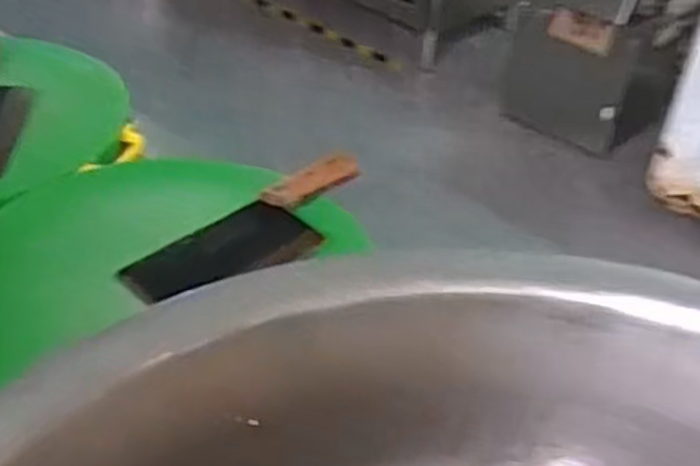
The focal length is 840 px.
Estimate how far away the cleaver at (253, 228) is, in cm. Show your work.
Edge pixels: (135, 295), (359, 169)
Actual size ≈ 26.7 cm
Size in pixels = √((359 - 135)² + (295 - 169)²) = 257 px
Depth = focal length · actual size / size in pixels = 840 · 26.7 / 257 = 87.3 cm
